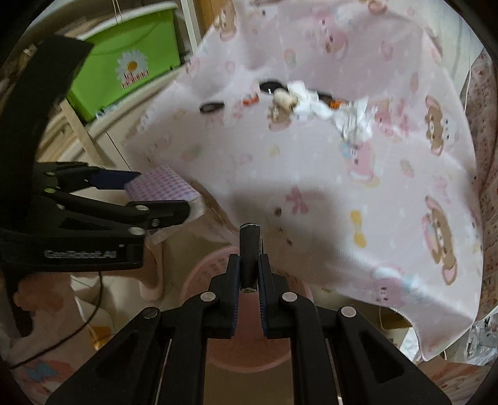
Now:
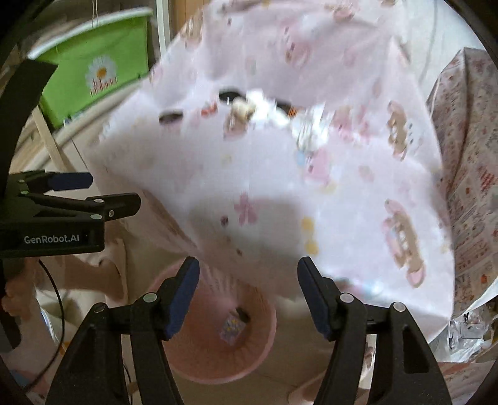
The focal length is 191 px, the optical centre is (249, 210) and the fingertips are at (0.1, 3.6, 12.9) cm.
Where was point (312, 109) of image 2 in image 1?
[355, 103]
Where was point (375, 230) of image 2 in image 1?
[415, 225]
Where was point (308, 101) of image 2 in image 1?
[350, 93]
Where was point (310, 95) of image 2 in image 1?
[351, 88]
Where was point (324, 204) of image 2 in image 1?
[370, 197]
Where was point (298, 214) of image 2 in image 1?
[346, 206]
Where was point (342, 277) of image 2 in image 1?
[384, 270]
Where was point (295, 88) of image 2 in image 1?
[336, 80]
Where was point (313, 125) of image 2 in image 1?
[358, 118]
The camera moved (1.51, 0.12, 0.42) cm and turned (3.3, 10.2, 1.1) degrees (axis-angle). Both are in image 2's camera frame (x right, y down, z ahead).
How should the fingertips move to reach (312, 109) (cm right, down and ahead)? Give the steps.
Same point in image 1: (355, 103)
Lens distortion: too large to triangulate
Estimated depth ≈ 18.5 cm
Right of the camera ≈ 7.1 cm
Down from the camera ≈ -11.2 cm
Offset = (right, down, depth) - fingertips = (7.1, -11.2, 18.5) - (0.1, 3.6, 12.9) = (7.0, -14.8, 5.6) cm
Between the fingers? no
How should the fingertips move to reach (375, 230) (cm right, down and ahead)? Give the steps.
Same point in image 1: (415, 225)
Lens distortion: too large to triangulate
Estimated depth ≈ 14.9 cm
Right of the camera ≈ 11.7 cm
Down from the camera ≈ 1.9 cm
Offset = (right, down, depth) - fingertips = (11.7, 1.9, 14.9) - (0.1, 3.6, 12.9) = (11.6, -1.7, 2.0) cm
Between the fingers? no
